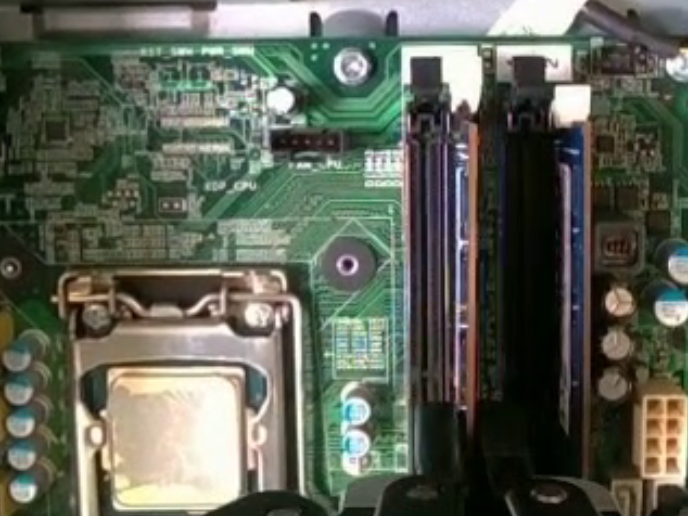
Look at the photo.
Input: What distance is the spot at (x=628, y=480) from the camera at? No need to be exact.
Output: Maybe 187 millimeters.
Input: I need to know which is nearer the camera, the spot at (x=515, y=469) or the spot at (x=469, y=252).
Output: Pretty sure it's the spot at (x=515, y=469).
Input: Distance of the spot at (x=645, y=458) from the lens? No need to be exact.
Output: About 184 millimeters.
Input: Is it more than 100 millimeters from the camera to the spot at (x=550, y=419)?
Output: Yep.
Input: Find the real distance, not the image one, between the spot at (x=645, y=458) and the spot at (x=469, y=252). No need to be exact.
Output: I'd say 64 millimeters.
